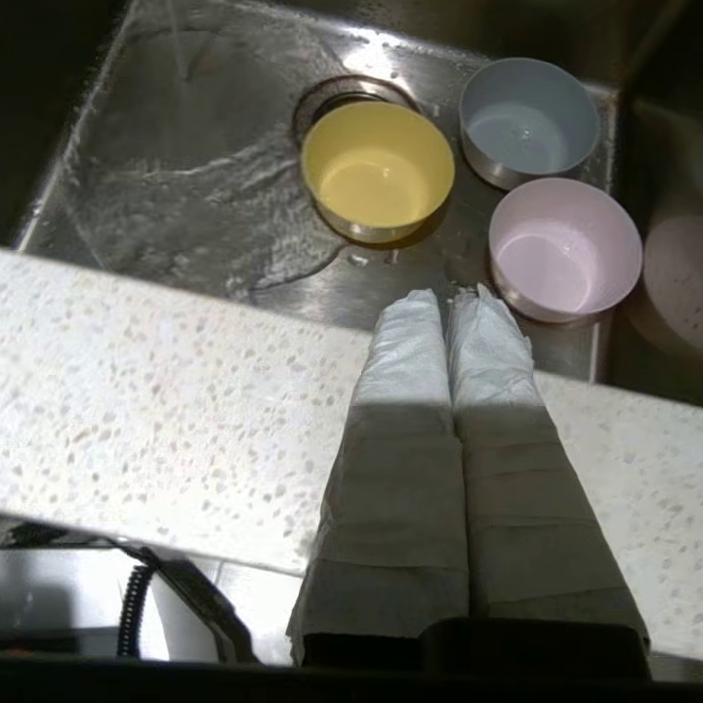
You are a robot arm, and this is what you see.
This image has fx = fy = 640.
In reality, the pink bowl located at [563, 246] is 4 inches wide.
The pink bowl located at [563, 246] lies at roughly 18 inches from the camera.
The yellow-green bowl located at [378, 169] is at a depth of 19 inches.
